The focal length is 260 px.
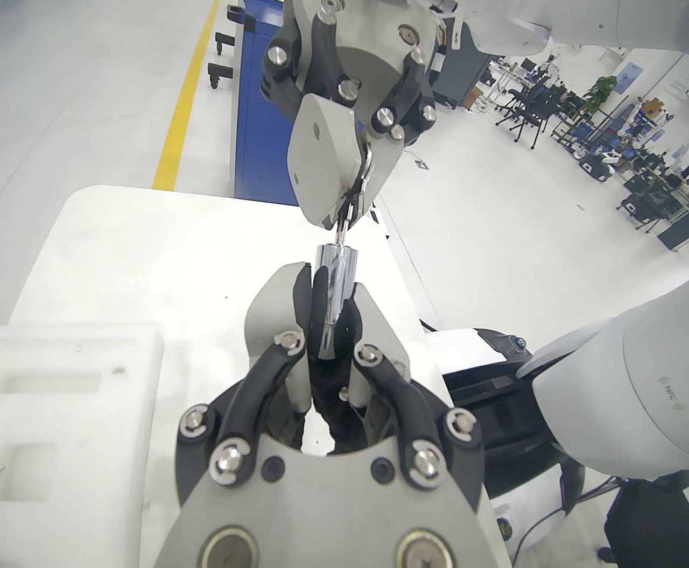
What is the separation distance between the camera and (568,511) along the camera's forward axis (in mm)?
610

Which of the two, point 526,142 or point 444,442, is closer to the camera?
point 444,442

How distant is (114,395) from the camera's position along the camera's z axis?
9.91 inches

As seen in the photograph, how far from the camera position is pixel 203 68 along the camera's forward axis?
6.995 ft

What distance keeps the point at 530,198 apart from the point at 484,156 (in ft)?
2.675

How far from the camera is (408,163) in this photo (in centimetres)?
239.8

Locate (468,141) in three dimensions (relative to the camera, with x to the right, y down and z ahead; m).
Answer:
(1.862, -1.975, 3.349)

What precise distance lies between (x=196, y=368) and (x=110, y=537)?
0.562 ft

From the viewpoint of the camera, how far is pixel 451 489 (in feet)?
0.174

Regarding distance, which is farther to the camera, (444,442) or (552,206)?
(552,206)

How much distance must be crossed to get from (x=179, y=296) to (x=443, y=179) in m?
2.666

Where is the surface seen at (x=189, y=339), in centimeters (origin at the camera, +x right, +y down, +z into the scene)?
(-18.7, 6.8, 33.9)

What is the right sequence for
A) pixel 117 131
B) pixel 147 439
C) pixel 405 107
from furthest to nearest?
pixel 117 131
pixel 147 439
pixel 405 107

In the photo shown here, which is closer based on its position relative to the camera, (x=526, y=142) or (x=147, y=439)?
(x=147, y=439)

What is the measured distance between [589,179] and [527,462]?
233.58 inches

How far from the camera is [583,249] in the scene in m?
2.503

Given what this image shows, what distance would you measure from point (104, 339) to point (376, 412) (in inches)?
12.93

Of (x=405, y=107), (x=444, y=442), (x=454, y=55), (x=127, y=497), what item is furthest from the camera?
(x=454, y=55)

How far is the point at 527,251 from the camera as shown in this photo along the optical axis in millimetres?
2115

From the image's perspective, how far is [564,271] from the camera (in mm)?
2129

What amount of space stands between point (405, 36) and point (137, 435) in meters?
0.362

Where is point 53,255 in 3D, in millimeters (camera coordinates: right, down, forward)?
(-394, -47, 340)

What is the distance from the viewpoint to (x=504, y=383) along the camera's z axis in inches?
30.17
